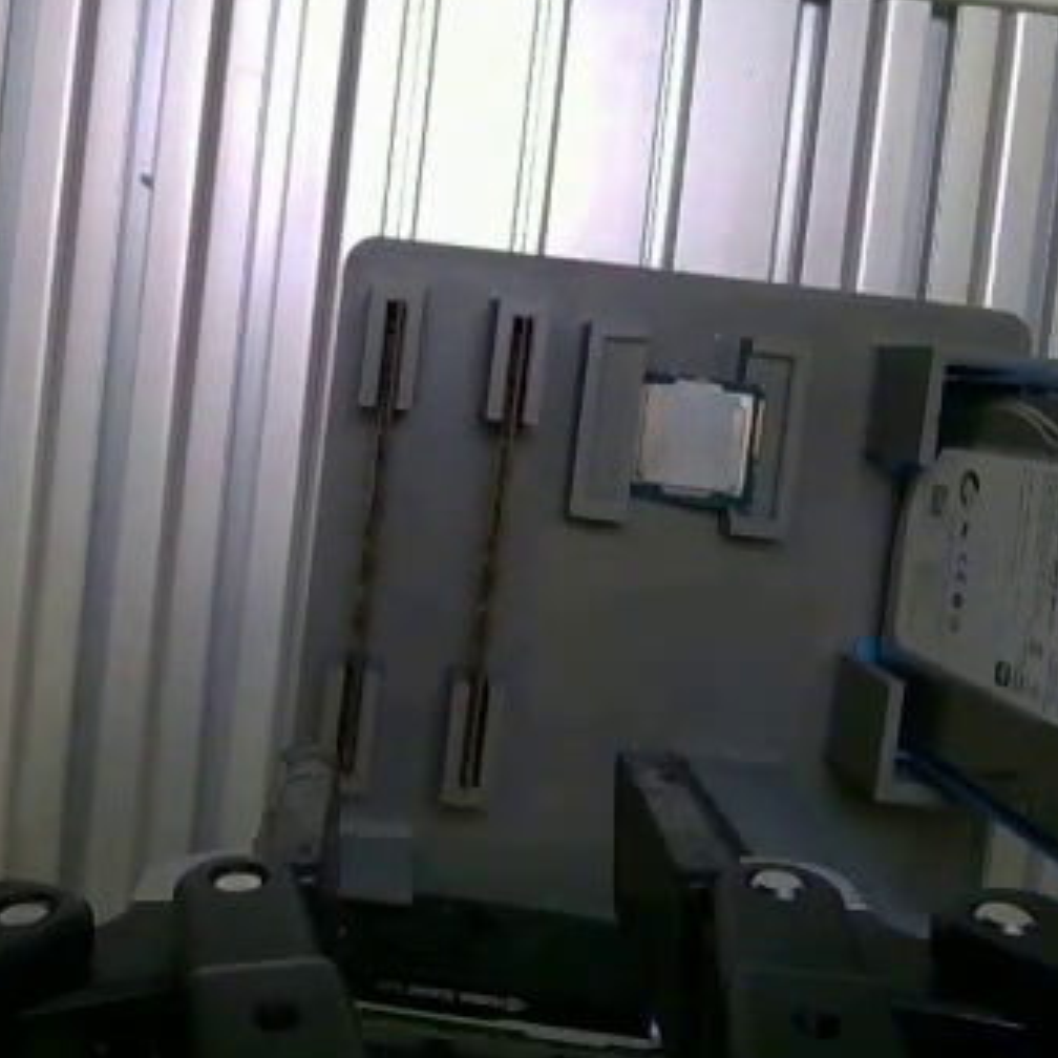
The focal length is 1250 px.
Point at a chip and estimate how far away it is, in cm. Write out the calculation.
Pixel: (700, 436)
Opposite edges: (688, 496), (705, 377)
Size in the image = sqrt((705 - 688)**2 + (496 - 377)**2) = 120 px
Actual size ~ 3.5 cm
Distance = focal length * actual size / size in the image = 1250 * 3.5 / 120 = 36.5 cm
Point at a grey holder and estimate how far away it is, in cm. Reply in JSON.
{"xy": [640, 672], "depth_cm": 37.1}
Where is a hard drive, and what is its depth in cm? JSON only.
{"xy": [1050, 590], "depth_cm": 28.6}
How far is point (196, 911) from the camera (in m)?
0.101
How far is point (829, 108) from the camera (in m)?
0.372
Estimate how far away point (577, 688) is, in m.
0.370
